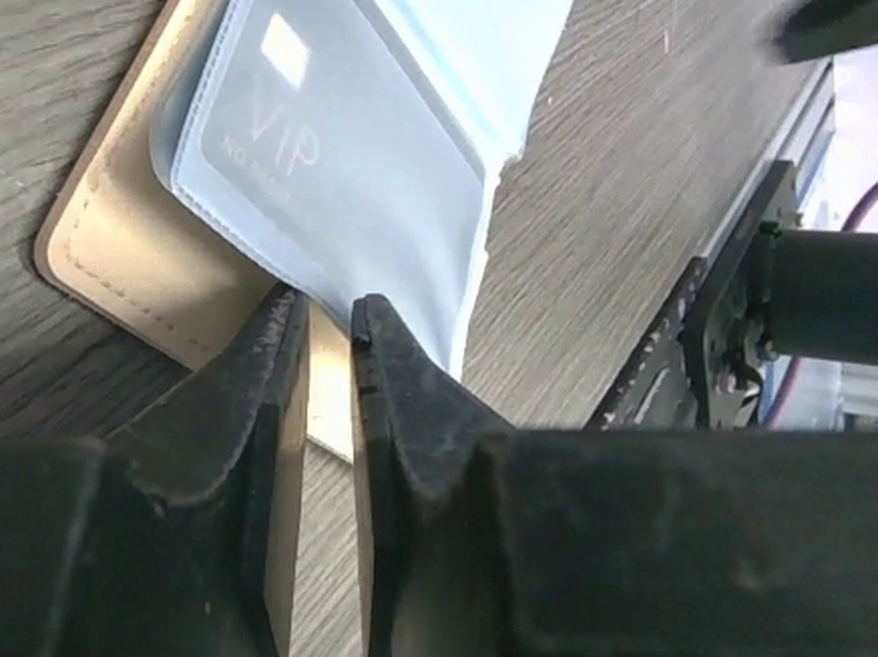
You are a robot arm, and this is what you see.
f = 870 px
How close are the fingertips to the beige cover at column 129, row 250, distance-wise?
It's 39 millimetres.
